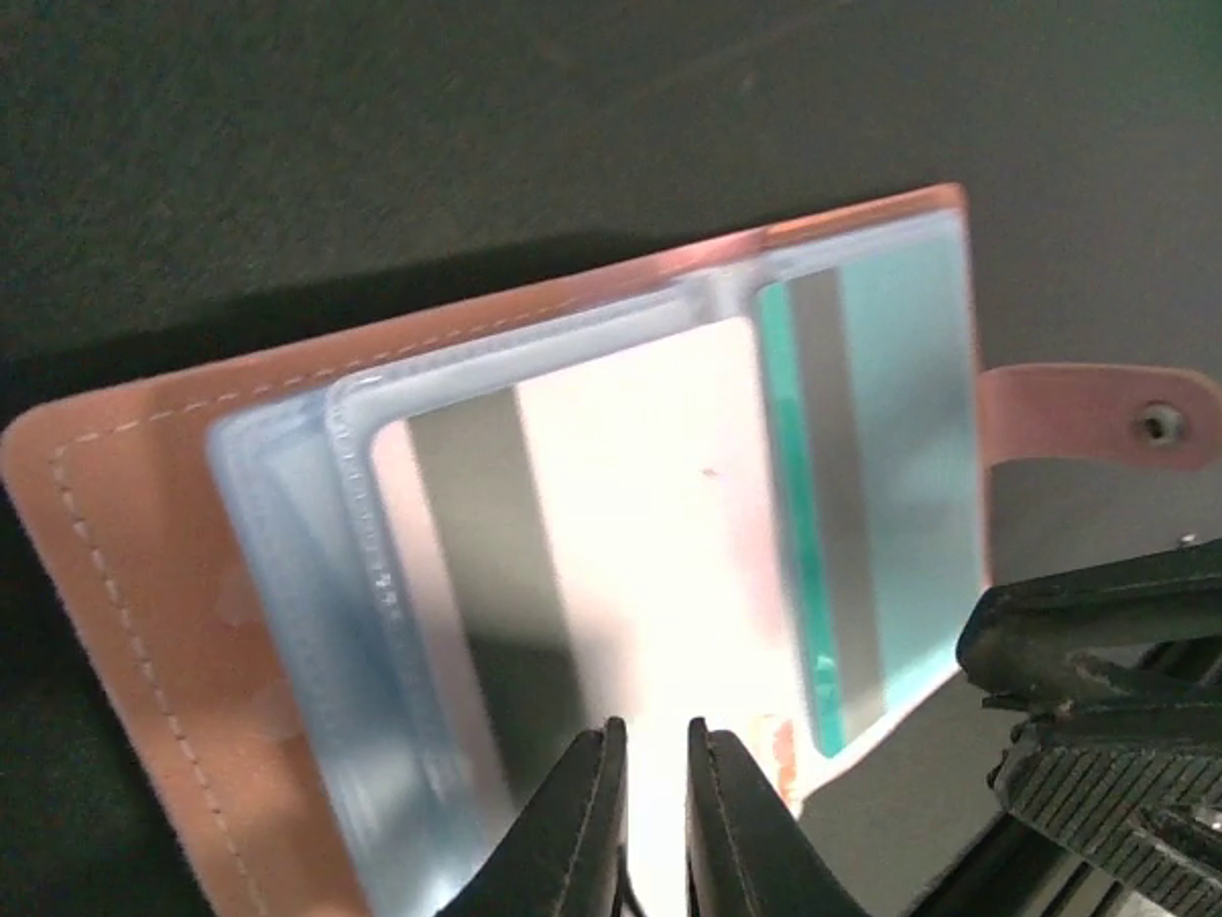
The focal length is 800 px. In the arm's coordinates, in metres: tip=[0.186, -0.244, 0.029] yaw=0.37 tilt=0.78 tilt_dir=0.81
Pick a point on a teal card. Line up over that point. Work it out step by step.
Teal card: pixel (895, 405)
Going straight down, the gripper lands at: (550, 711)
Error right in the image ≈ 0.066 m
Error up in the image ≈ 0.042 m
Image right, in the arm's axes = (cos(yaw), sin(yaw)) = (cos(0.37), sin(0.37)) = (0.932, 0.362)
Image up, in the arm's axes = (-sin(yaw), cos(yaw)) = (-0.362, 0.932)
Move = error right * image right + error up * image up = 0.066 * (0.932, 0.362) + 0.042 * (-0.362, 0.932) = (0.046, 0.063) m
New position = tip + move = (0.186, -0.244) + (0.046, 0.063) = (0.232, -0.181) m
Distance to move = sqrt(0.046^2 + 0.063^2) = 0.078 m
Already lined up (within 0.02 m)? 0.078 >= 0.02, so no
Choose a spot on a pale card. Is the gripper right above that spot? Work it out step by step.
Pale card: pixel (631, 511)
Going straight down, the gripper lands at: (550, 711)
Error right in the image ≈ 0.005 m
Error up in the image ≈ 0.030 m
Image right, in the arm's axes = (cos(yaw), sin(yaw)) = (cos(0.37), sin(0.37)) = (0.932, 0.362)
Image up, in the arm's axes = (-sin(yaw), cos(yaw)) = (-0.362, 0.932)
Move = error right * image right + error up * image up = 0.005 * (0.932, 0.362) + 0.030 * (-0.362, 0.932) = (-0.006, 0.030) m
New position = tip + move = (0.186, -0.244) + (-0.006, 0.030) = (0.180, -0.214) m
Distance to move = sqrt((-0.006)^2 + 0.030^2) = 0.031 m
Lined up (within 0.02 m)? 0.031 >= 0.02, so no
